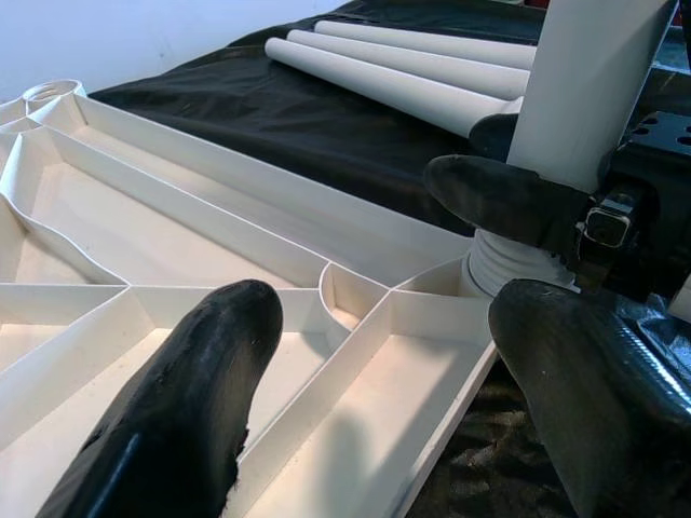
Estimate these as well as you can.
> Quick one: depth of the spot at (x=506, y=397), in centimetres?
Approx. 20.4 cm.
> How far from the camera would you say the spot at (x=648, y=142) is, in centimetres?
Approx. 14.0 cm.
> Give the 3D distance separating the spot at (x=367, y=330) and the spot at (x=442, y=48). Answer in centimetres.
Approx. 36.6 cm.
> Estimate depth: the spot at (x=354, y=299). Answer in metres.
Approx. 0.223 m.
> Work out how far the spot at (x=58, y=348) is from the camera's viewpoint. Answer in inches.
Approx. 7.9 in.
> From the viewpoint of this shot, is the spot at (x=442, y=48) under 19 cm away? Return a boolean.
False
